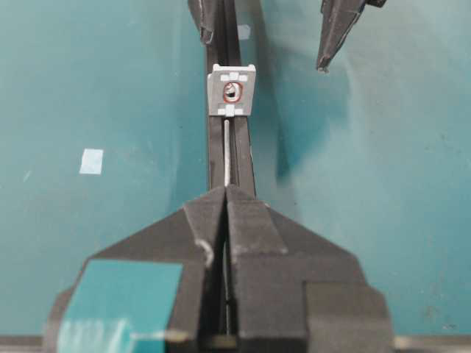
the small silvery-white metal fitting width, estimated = 0.02 m.
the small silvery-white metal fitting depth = 0.22 m.
